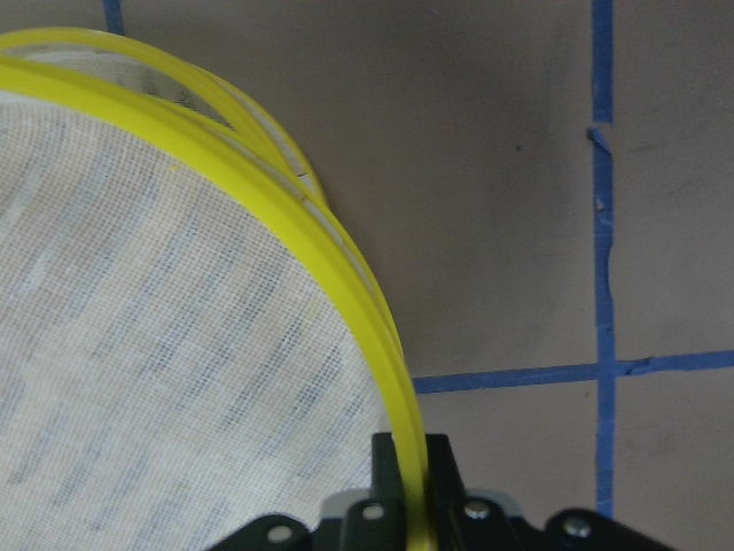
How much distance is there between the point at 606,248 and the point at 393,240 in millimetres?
113

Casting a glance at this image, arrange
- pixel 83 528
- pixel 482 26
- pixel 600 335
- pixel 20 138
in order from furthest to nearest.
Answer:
pixel 600 335 > pixel 482 26 > pixel 83 528 > pixel 20 138

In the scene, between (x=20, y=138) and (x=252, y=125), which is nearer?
(x=20, y=138)

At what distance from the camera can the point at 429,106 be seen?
0.270 m

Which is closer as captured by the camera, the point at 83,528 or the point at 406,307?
the point at 83,528

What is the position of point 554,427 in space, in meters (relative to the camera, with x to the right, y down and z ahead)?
(0.104, 0.090, 0.306)

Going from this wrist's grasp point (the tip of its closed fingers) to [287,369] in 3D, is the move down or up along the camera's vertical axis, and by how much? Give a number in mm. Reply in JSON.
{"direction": "up", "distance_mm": 32}

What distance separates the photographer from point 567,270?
286 millimetres

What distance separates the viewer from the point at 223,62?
26.9 centimetres

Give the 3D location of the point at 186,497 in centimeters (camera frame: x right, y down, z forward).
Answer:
(-5.8, 7.0, 16.5)

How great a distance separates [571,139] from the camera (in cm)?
27.1

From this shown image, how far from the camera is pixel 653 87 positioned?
26.4cm

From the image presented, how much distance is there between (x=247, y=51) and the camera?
0.878ft

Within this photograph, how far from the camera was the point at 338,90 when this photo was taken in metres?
0.270

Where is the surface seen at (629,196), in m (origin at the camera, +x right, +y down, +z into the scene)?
(0.133, -0.039, 0.276)

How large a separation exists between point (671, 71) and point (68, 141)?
267mm

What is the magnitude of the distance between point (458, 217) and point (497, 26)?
95 mm

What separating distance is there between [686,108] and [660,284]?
91mm

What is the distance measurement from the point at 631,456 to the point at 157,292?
0.283m

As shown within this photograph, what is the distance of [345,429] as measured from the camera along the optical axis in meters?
0.156

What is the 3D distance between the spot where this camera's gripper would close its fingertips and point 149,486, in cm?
8.1

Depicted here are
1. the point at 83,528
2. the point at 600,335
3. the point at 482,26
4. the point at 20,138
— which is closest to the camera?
the point at 20,138

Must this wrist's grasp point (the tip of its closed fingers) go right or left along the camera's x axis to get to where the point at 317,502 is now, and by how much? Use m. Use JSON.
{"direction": "left", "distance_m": 0.028}

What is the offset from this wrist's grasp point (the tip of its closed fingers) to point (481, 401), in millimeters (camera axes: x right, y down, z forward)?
(51, 14, 145)

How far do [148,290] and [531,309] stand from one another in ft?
0.681

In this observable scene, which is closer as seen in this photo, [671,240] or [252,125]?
[252,125]

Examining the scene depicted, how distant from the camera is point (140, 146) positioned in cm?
13.4
